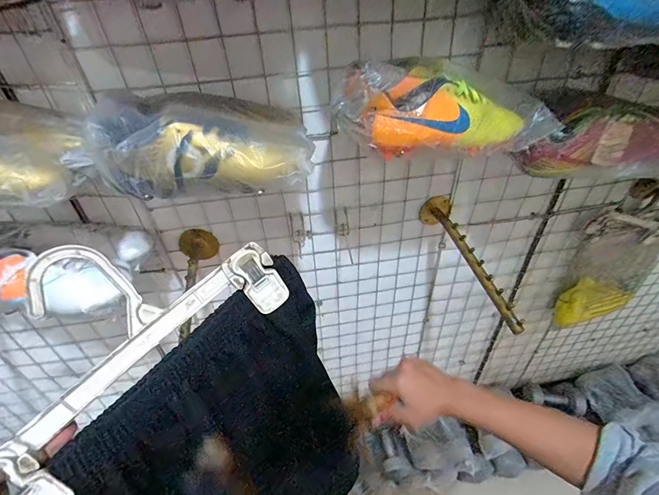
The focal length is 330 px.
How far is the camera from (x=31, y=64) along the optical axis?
444 mm

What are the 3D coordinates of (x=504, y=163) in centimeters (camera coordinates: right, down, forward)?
(33.5, -16.0, 63.8)

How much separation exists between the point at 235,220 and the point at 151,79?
10.52 inches

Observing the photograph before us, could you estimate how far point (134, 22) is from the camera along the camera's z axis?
0.44m

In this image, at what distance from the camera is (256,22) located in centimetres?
46.4

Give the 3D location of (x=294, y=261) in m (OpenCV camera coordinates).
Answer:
(-0.078, 0.031, 0.738)

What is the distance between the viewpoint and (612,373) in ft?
4.12

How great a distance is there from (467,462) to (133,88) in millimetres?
1359

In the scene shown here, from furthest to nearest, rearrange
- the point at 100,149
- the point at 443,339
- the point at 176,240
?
the point at 443,339 → the point at 176,240 → the point at 100,149

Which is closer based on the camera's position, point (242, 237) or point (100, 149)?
point (100, 149)

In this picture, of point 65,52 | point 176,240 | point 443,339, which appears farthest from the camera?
point 443,339

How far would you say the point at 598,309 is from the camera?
95.5 centimetres

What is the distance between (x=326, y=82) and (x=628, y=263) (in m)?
0.95

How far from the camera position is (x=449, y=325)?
99.9 cm

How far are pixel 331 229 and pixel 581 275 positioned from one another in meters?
0.72

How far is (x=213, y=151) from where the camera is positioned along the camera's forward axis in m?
0.37

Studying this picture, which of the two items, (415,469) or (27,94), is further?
(415,469)

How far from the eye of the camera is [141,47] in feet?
1.51

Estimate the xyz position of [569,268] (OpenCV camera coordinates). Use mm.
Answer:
(638, 55, 886)

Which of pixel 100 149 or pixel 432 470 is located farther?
pixel 432 470

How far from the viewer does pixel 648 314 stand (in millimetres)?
1132

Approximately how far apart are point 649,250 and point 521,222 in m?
0.41

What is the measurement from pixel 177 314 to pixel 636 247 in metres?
1.09
